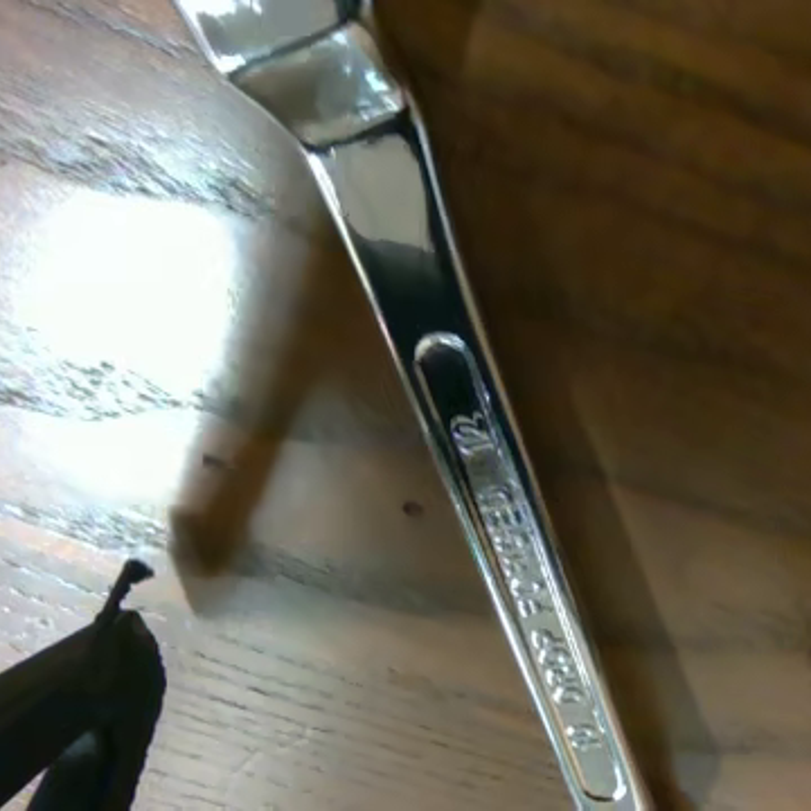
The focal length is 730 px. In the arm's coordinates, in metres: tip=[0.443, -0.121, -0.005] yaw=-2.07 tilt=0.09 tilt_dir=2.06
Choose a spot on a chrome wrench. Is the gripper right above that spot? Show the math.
Chrome wrench: at (471, 429)
Where the gripper would land: (485, 636)
Offset right in the image ≈ -0.001 m
Offset up in the image ≈ 0.035 m
Image right, in the arm's axes = (cos(yaw), sin(yaw)) = (cos(-2.07), sin(-2.07)) = (-0.479, -0.878)
Image up, in the arm's axes = (-sin(yaw), cos(yaw)) = (0.878, -0.479)
Move = offset right × image right + offset up × image up = -0.001 × (-0.479, -0.878) + 0.035 × (0.878, -0.479) = (0.031, -0.016) m
Goal = tip + move = (0.443, -0.121) + (0.031, -0.016) = (0.474, -0.137) m
Distance to move = √(0.031² + (-0.016)²) = 0.035 m
Lined up (within 0.02 m)? 0.035 ≥ 0.02, so no
